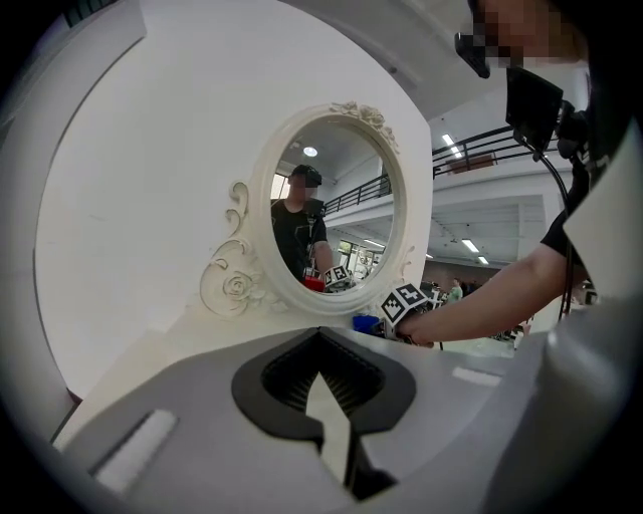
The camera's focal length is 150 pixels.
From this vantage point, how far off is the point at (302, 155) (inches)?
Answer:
14.6 in
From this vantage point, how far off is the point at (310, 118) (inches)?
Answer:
13.2 in
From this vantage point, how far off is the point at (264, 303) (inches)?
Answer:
13.5 in
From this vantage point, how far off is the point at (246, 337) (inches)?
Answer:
12.8 in
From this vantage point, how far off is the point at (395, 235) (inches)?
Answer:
20.4 in
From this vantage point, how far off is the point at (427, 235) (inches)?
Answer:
25.4 in
